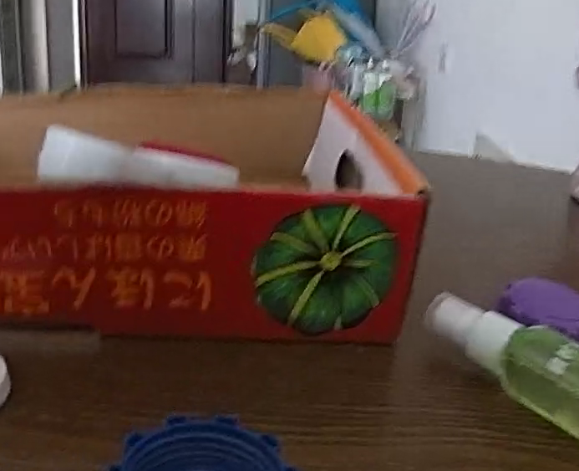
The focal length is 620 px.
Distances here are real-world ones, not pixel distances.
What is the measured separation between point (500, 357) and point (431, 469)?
0.208ft

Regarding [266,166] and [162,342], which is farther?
[266,166]

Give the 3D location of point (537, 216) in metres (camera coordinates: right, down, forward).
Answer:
(0.198, -0.021, 0.471)

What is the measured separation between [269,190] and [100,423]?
0.351 feet

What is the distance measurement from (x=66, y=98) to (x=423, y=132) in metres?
1.71

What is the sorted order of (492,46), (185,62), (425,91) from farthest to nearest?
(185,62)
(425,91)
(492,46)

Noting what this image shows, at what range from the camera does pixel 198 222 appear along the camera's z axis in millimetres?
238

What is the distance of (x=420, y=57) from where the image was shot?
209.2 cm

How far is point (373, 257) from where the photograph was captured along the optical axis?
25.3cm

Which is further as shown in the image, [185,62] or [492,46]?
[185,62]

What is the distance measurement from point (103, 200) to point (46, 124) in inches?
9.64

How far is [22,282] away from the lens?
24.1 cm

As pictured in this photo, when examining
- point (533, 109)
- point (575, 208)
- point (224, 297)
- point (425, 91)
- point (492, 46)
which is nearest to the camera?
point (224, 297)

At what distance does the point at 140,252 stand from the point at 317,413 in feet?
0.30

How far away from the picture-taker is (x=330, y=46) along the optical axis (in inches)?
98.04

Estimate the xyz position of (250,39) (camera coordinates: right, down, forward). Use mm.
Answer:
(-226, -1293, 3960)

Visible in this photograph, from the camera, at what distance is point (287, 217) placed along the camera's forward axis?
0.24 m

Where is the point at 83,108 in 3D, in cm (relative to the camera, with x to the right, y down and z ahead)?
(-14.7, -9.7, 43.6)

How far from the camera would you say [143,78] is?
470.2 centimetres

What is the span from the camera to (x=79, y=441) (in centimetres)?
19.8

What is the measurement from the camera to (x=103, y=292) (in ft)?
0.81

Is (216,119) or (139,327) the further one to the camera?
(216,119)
